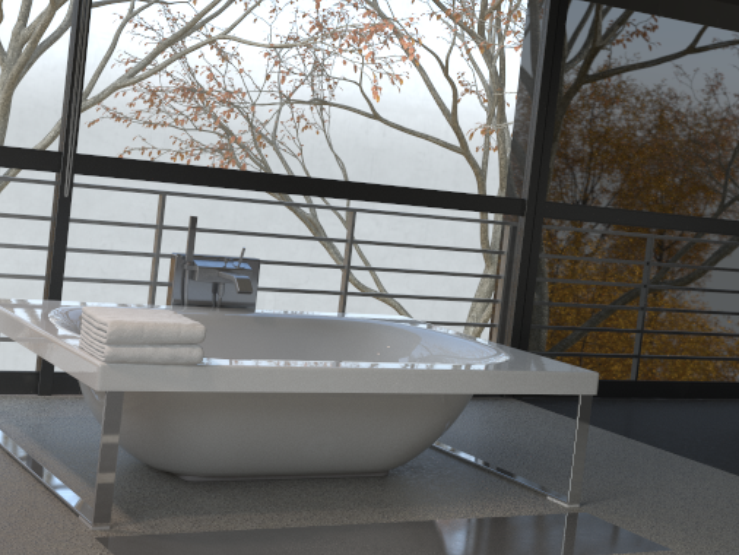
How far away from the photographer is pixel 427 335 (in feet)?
18.1

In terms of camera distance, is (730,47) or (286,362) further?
(730,47)

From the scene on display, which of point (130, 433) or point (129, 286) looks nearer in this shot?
point (130, 433)

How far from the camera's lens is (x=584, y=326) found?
6669 mm

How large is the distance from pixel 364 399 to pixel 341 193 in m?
2.00

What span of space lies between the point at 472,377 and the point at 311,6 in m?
4.01

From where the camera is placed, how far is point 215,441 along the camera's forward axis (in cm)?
440

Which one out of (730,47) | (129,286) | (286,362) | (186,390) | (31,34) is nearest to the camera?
(186,390)

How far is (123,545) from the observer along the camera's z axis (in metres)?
3.77

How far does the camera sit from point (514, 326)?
278 inches

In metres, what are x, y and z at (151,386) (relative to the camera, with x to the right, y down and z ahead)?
(-0.66, 0.33, 3.91)

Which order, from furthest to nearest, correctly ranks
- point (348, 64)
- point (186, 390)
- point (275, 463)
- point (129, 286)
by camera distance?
point (348, 64) → point (129, 286) → point (275, 463) → point (186, 390)

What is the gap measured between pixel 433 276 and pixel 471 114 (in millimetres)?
1139

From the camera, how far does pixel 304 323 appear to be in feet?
18.0

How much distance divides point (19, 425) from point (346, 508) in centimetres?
146

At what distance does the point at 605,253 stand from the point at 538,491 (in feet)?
6.20

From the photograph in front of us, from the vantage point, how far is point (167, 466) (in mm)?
4501

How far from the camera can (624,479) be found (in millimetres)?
5448

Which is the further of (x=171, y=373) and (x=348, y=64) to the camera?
(x=348, y=64)

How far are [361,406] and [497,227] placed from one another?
1788cm

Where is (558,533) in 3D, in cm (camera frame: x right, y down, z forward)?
(64, 87, 449)

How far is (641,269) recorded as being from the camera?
6.35m

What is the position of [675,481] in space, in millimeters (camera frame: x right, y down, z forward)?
(1274, 847, 5543)
